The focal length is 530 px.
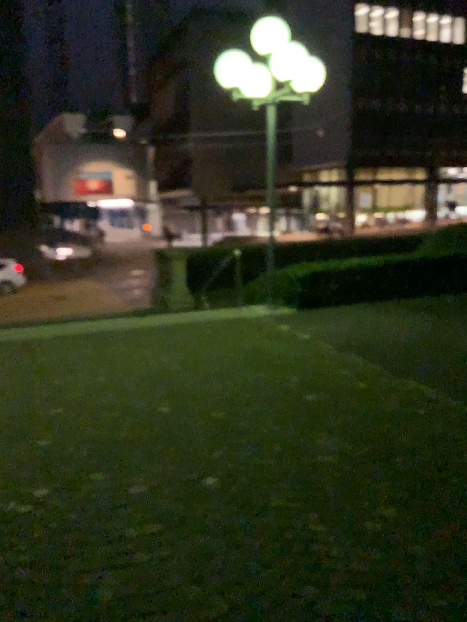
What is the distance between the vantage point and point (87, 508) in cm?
281

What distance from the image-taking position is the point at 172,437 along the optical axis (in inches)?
145

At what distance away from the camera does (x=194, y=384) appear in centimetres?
484

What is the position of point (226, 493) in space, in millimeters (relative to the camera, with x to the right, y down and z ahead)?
(-35, 1048, 2924)

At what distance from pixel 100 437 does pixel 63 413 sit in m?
0.62

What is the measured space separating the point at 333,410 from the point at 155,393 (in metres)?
1.54

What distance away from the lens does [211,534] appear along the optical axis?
2.55 metres

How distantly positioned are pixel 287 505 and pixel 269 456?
56 cm

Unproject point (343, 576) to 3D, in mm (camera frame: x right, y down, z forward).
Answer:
(469, 1153, 2240)

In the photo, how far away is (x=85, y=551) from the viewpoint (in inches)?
96.2

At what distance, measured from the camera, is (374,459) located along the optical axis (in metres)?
3.26

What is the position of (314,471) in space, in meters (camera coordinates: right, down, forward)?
(0.48, 0.99, 3.12)

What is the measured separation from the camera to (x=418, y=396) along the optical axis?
4332 mm

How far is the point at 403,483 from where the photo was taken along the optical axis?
2.97 m

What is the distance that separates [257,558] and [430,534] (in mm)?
836

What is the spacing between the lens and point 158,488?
3.00m

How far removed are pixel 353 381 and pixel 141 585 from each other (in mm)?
2951
